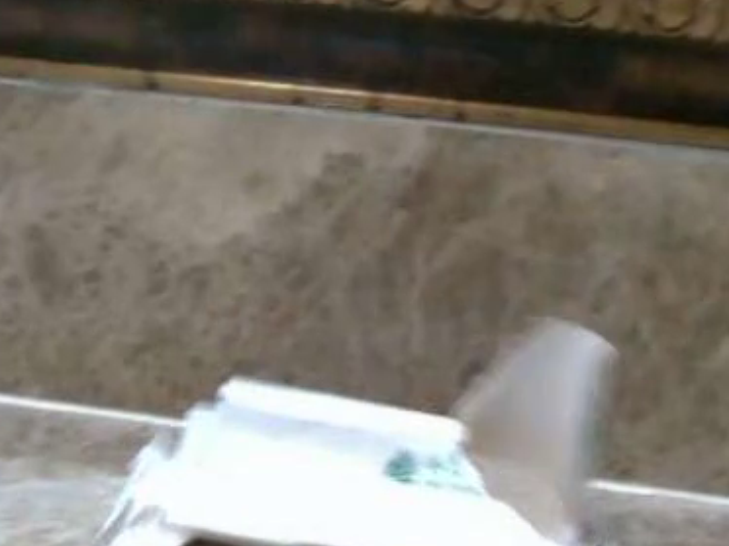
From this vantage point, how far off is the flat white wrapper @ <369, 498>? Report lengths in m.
0.231 metres or so.

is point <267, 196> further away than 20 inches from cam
No.

